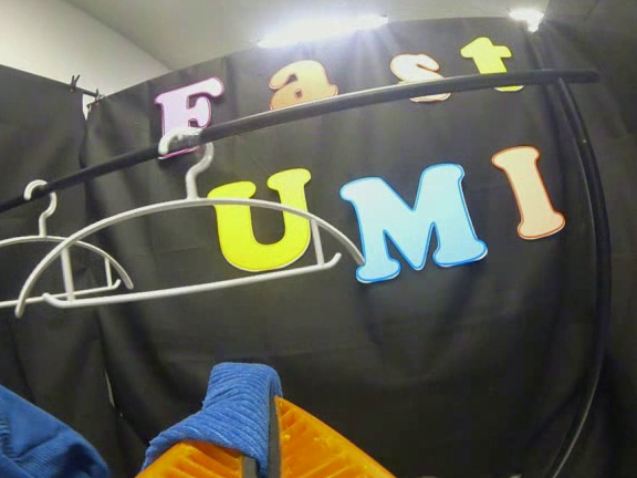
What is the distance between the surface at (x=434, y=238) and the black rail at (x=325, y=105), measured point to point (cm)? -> 64.6
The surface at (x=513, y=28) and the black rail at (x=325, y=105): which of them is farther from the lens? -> surface at (x=513, y=28)
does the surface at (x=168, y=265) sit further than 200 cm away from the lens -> nope
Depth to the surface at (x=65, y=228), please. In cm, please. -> 96.4
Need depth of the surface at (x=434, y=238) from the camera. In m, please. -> 0.878
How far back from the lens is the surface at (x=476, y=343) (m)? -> 0.822
